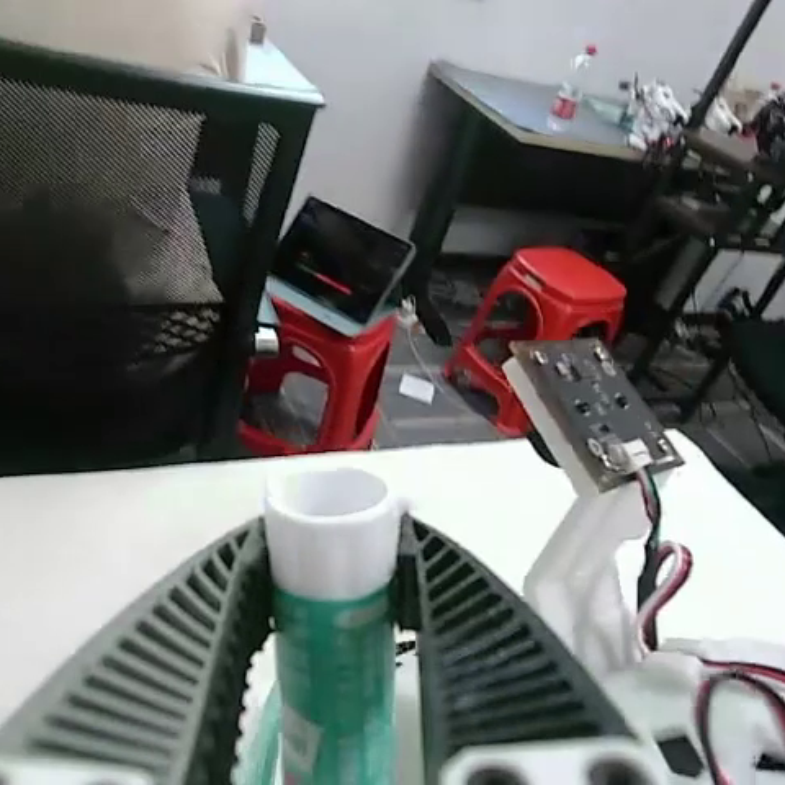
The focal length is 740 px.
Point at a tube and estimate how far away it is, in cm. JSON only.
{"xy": [329, 656], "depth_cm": 12.0}
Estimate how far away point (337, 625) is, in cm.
11.8
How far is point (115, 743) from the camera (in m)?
0.083
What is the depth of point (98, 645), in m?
0.097
